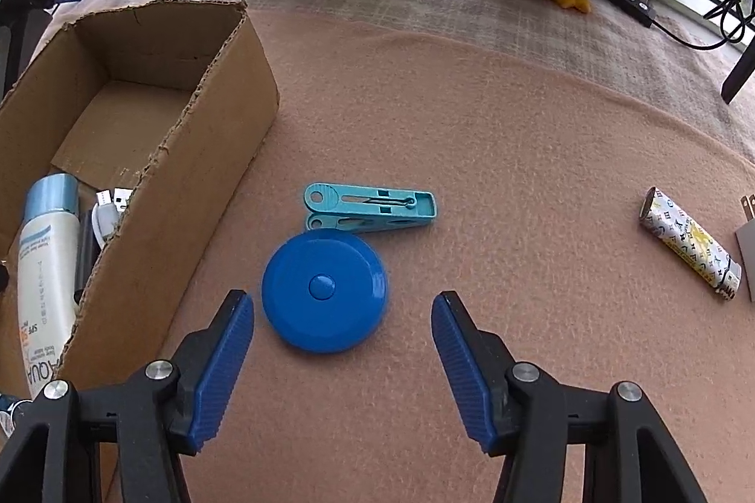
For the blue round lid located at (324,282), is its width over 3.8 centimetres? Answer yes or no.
yes
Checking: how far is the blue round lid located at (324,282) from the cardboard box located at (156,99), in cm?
The distance is about 16.4 centimetres.
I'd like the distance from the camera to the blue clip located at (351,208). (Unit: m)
Depth: 0.143 metres.
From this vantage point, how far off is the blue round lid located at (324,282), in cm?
I'd say 14.1 centimetres.
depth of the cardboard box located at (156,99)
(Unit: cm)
It's roughly 21.2 centimetres from the lens.
